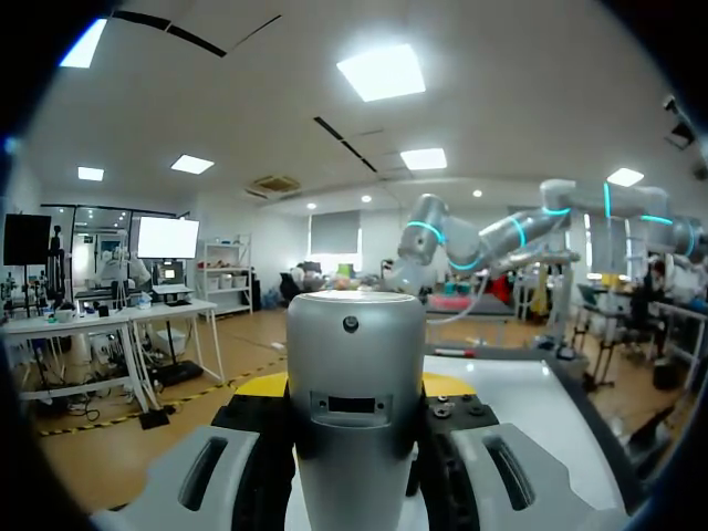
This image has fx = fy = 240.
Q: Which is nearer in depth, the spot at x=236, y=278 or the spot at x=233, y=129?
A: spot at x=233, y=129
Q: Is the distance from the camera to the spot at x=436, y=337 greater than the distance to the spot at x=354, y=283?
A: no
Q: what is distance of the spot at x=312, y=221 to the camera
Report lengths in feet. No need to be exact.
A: 19
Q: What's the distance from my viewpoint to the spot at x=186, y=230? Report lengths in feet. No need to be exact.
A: 6
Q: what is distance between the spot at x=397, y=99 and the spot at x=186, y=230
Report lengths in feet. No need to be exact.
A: 8
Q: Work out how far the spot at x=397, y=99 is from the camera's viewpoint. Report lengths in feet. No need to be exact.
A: 6
